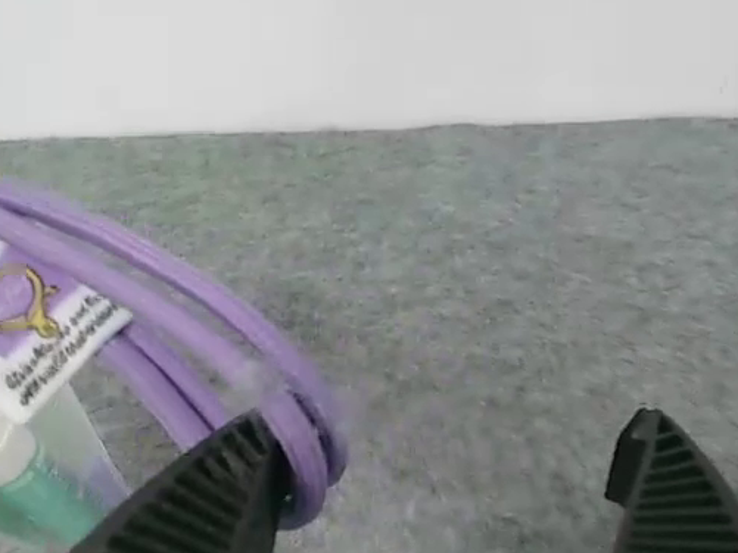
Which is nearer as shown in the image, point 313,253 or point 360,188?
point 313,253

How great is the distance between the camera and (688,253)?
40.6 centimetres

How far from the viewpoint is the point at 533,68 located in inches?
19.51

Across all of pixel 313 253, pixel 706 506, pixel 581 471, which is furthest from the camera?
pixel 313 253

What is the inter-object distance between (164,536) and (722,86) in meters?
0.549

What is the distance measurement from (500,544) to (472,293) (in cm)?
14.7

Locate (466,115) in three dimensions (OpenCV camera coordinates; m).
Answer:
(0.076, -0.126, 0.518)

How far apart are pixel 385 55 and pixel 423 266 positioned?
7.00 inches

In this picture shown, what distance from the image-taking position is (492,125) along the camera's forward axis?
0.518 metres

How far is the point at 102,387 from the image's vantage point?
336 mm

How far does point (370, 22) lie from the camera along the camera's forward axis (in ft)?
1.535

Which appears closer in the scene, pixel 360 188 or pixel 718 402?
pixel 718 402

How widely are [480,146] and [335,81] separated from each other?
11.9 cm

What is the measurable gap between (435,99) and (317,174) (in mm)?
113

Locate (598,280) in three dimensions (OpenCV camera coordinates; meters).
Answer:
(0.135, 0.002, 0.390)

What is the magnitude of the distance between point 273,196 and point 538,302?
7.59 inches

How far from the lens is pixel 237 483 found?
99 millimetres

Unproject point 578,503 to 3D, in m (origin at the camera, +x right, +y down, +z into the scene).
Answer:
(0.091, 0.099, 0.288)

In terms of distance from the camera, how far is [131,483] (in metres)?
0.297

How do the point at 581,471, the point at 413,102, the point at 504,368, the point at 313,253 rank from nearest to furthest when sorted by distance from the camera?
the point at 581,471
the point at 504,368
the point at 313,253
the point at 413,102

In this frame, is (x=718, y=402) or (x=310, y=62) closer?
(x=718, y=402)

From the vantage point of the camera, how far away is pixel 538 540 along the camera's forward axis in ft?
0.906

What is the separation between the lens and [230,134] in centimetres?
51.4
